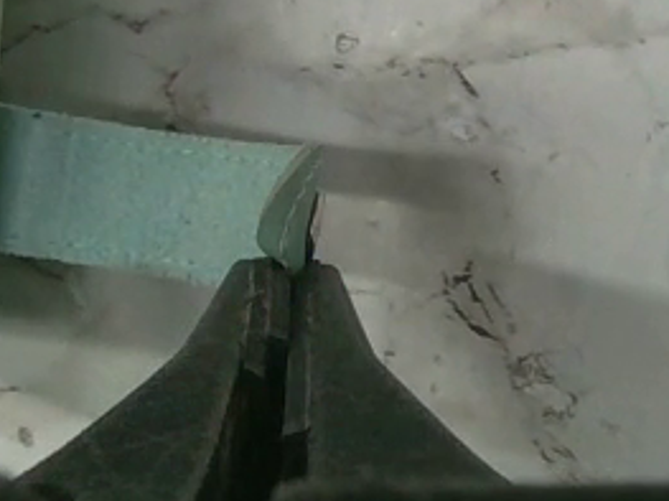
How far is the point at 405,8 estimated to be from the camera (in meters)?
0.17

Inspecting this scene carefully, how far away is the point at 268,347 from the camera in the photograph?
0.11 metres

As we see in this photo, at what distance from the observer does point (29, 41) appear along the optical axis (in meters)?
0.20

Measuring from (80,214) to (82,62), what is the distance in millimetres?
50

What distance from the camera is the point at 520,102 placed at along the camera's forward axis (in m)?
0.17

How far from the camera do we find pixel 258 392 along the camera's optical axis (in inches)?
4.02

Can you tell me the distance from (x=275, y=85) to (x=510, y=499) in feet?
0.50

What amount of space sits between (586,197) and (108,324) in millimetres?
93

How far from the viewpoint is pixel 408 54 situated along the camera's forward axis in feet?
0.57

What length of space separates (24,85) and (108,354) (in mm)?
53

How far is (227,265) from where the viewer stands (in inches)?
5.91

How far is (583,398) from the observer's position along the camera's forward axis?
6.94 inches

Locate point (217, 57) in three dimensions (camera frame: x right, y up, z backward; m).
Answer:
(-0.020, 0.033, -0.186)

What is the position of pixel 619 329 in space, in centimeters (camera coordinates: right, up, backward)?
(4.4, -1.2, -17.1)

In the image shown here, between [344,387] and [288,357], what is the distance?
1.2 cm

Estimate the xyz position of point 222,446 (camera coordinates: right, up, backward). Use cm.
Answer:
(-0.9, -1.5, -8.8)

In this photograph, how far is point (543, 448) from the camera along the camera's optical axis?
0.595ft
